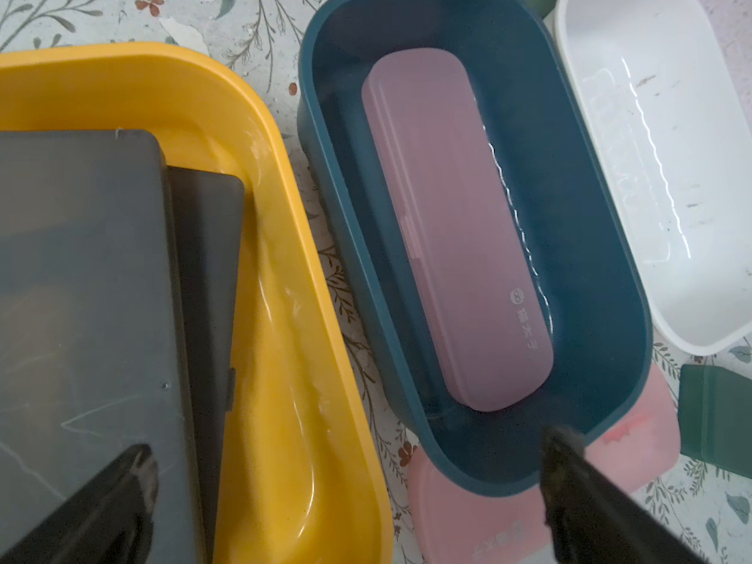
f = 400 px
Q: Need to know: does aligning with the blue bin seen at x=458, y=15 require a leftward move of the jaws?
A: No.
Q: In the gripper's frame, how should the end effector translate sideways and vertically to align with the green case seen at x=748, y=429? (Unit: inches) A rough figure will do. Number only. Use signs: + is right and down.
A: 12, 7
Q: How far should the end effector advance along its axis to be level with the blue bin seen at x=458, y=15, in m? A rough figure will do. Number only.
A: 0.22
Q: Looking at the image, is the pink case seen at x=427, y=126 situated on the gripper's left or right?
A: right
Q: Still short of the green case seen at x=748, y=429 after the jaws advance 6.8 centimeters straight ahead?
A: Yes.
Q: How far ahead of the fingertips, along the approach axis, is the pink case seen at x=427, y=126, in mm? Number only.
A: 198
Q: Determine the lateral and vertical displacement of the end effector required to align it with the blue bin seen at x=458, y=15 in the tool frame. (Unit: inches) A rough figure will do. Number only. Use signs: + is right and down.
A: 3, -4
